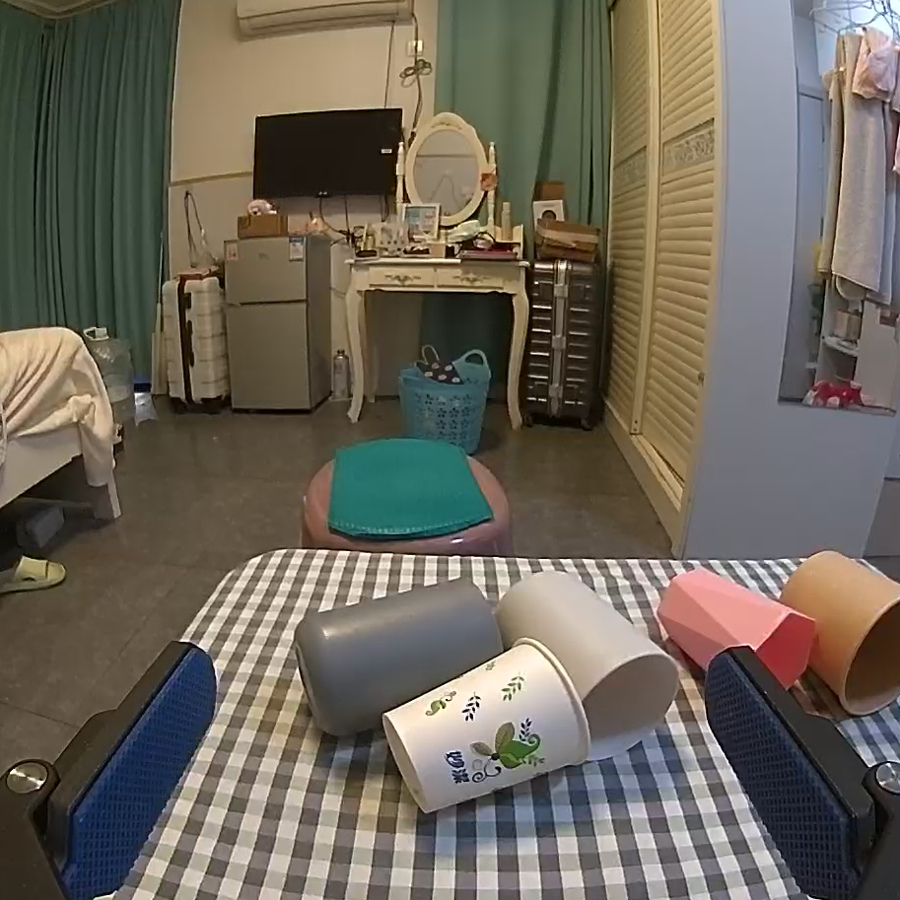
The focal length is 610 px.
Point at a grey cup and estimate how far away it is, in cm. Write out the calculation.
Location: (387, 666)
Edge pixels: (302, 682), (498, 629)
Apparent size = √((498 - 302)² + (682 - 629)²) = 203 px
Actual size ≈ 10.5 cm
Distance = focal length · actual size / apparent size = 610 · 10.5 / 203 = 31.6 cm
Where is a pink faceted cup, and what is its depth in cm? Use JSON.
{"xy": [732, 627], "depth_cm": 31.3}
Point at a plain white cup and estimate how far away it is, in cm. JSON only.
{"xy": [594, 661], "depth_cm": 27.7}
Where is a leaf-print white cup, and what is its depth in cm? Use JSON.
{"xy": [486, 735], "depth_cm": 24.9}
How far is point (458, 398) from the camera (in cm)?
207.9
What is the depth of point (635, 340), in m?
2.159
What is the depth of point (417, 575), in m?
0.471
